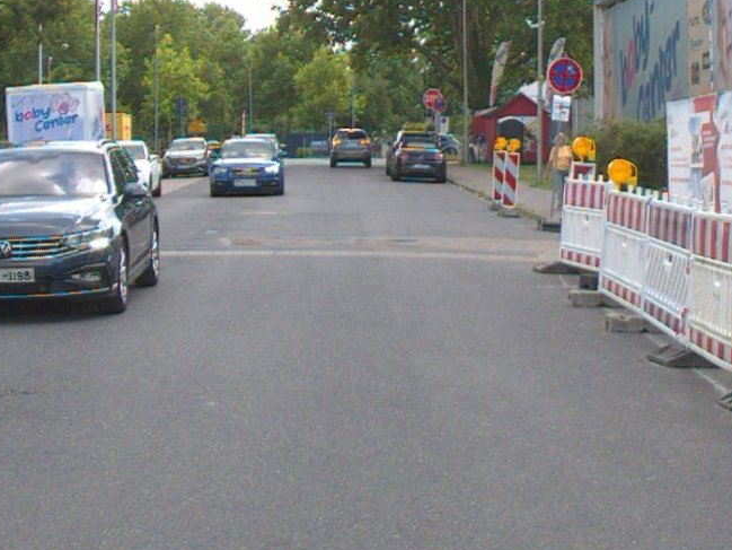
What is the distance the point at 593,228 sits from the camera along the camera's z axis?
2037 centimetres

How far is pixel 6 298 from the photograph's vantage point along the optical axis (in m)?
15.6

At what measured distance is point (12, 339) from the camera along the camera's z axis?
14279 millimetres

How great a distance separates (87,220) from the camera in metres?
15.8

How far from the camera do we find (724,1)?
52.8m

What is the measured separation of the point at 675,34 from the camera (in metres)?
60.9

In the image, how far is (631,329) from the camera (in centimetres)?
1517
